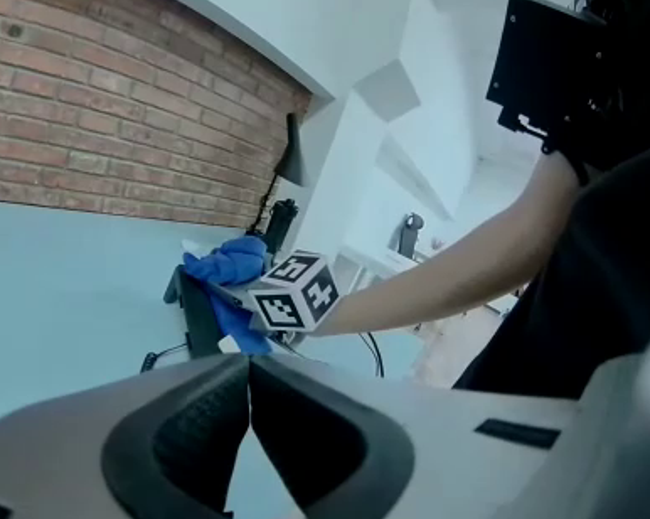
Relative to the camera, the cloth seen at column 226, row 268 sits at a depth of 33 cm.
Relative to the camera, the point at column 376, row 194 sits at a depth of 224 cm.
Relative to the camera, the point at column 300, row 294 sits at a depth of 27 cm.
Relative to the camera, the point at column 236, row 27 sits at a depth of 53 cm.
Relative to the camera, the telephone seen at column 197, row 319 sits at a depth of 34 cm.
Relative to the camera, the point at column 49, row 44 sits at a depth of 24 cm.
